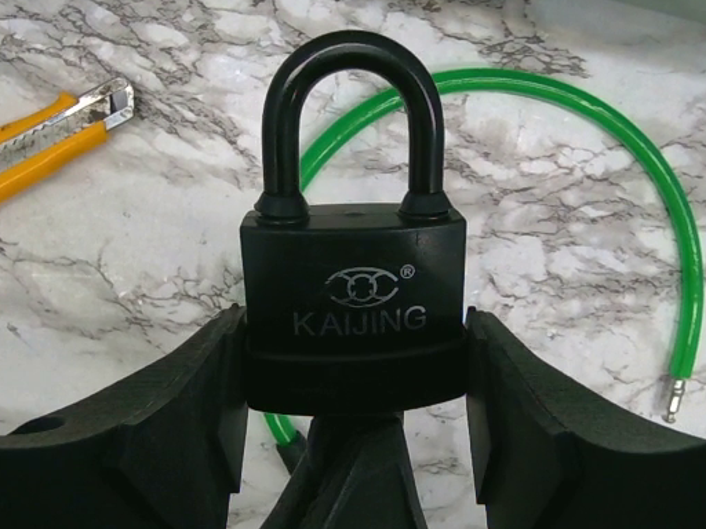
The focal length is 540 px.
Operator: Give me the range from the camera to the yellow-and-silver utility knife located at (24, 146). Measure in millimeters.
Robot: About 268 mm.
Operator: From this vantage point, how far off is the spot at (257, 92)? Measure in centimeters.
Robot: Depth: 28.9 cm.
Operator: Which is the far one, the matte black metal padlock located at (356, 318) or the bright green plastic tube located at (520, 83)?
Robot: That would be the bright green plastic tube.
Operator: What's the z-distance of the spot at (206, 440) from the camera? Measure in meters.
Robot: Somewhere near 0.101 m.
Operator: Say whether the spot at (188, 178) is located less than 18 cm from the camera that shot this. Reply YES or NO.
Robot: NO
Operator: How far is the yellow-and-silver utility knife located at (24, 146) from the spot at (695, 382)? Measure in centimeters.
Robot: The distance is about 44.6 cm.
